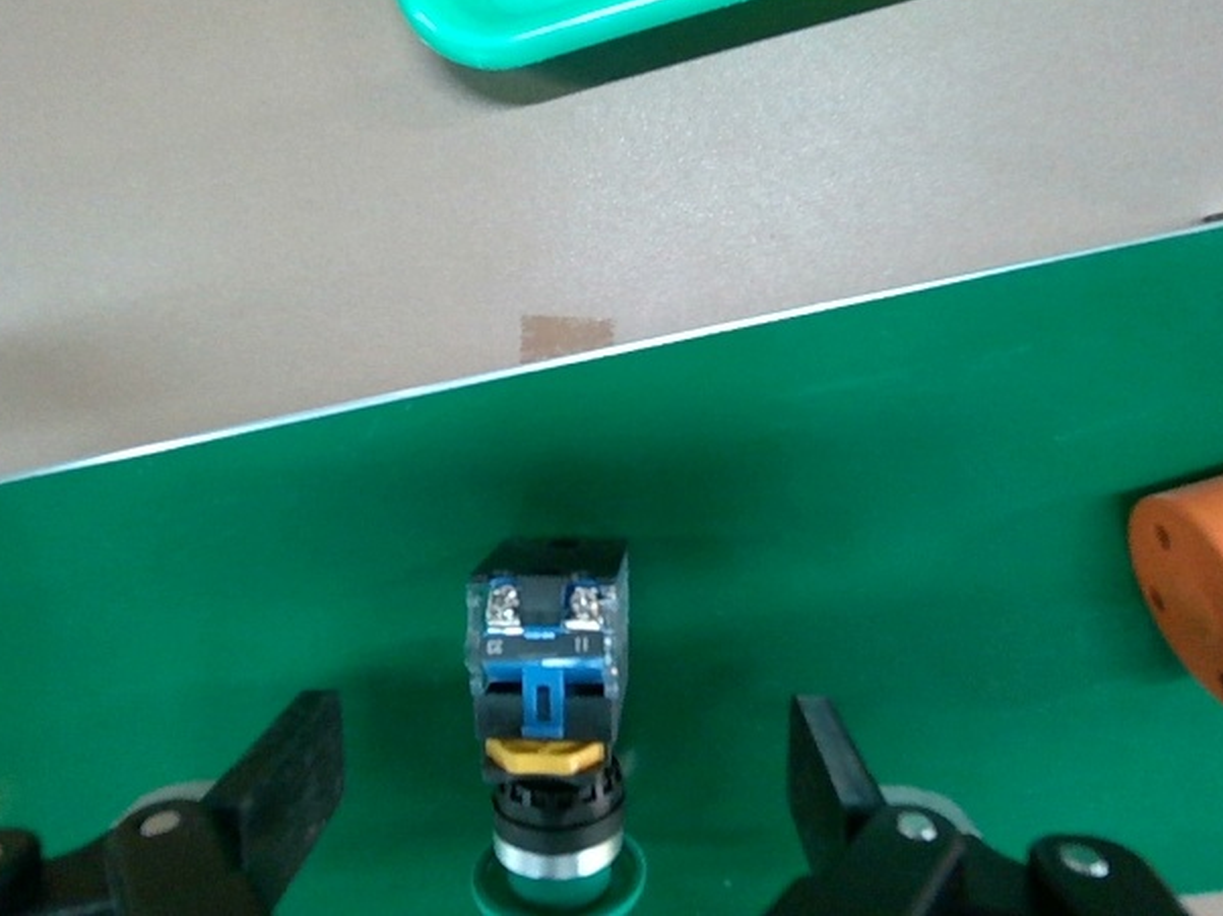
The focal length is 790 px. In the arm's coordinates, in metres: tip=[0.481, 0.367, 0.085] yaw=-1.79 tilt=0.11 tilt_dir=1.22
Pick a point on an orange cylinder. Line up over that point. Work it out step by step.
Orange cylinder: at (1199, 539)
Going straight down, the gripper lands at: (573, 718)
Error right in the picture ≈ 0.119 m
Error up in the picture ≈ 0.040 m
Picture right, in the arm's axes = (cos(yaw), sin(yaw)) = (cos(-1.79), sin(-1.79)) = (-0.217, -0.976)
Picture up, in the arm's axes = (-sin(yaw), cos(yaw)) = (0.976, -0.217)
Move = error right * picture right + error up * picture up = 0.119 * (-0.217, -0.976) + 0.040 * (0.976, -0.217) = (0.013, -0.125) m
Target = tip + move = (0.481, 0.367) + (0.013, -0.125) = (0.494, 0.242) m
Length of the move = sqrt(0.013^2 + (-0.125)^2) = 0.126 m
Lined up already (within 0.02 m)? 0.126 >= 0.02, so no
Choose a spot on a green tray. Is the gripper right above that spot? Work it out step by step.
Green tray: at (870, 498)
Going straight down, the gripper lands at: (573, 718)
Error right in the picture ≈ 0.063 m
Error up in the picture ≈ 0.043 m
Picture right, in the arm's axes = (cos(yaw), sin(yaw)) = (cos(-1.79), sin(-1.79)) = (-0.217, -0.976)
Picture up, in the arm's axes = (-sin(yaw), cos(yaw)) = (0.976, -0.217)
Move = error right * picture right + error up * picture up = 0.063 * (-0.217, -0.976) + 0.043 * (0.976, -0.217) = (0.028, -0.071) m
Target = tip + move = (0.481, 0.367) + (0.028, -0.071) = (0.509, 0.296) m
Length of the move = sqrt(0.028^2 + (-0.071)^2) = 0.076 m
Lined up (within 0.02 m)? 0.076 >= 0.02, so no
